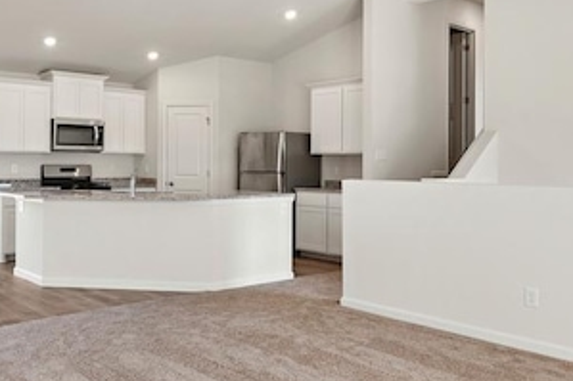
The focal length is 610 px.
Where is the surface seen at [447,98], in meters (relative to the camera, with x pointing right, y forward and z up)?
(1.83, 7.57, 1.11)

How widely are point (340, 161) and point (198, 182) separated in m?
1.87

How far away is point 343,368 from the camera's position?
3.70m

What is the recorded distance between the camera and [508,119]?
5.89 metres

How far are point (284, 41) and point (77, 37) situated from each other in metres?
2.68

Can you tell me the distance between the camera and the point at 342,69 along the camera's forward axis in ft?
25.6

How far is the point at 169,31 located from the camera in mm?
6676

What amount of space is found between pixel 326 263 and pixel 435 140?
1.88 metres

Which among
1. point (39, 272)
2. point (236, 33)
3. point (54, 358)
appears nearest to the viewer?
point (54, 358)

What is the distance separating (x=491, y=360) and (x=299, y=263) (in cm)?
343

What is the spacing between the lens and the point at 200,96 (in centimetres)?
792

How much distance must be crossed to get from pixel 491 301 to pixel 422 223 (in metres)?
0.70

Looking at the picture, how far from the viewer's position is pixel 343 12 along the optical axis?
279 inches

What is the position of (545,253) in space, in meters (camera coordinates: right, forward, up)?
(1.58, 4.28, -0.38)

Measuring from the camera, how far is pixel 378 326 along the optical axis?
4686mm

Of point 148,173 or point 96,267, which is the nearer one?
point 96,267

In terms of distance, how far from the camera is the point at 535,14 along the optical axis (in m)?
5.71

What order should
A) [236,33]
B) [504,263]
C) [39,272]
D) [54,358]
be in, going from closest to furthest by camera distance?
[54,358], [504,263], [39,272], [236,33]

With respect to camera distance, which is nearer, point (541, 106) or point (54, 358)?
point (54, 358)

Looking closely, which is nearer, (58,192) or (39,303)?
(39,303)

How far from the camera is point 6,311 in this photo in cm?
450

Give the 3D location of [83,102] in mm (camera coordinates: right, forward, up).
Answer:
(-2561, 7281, 1110)

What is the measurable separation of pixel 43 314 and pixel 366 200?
8.94 ft
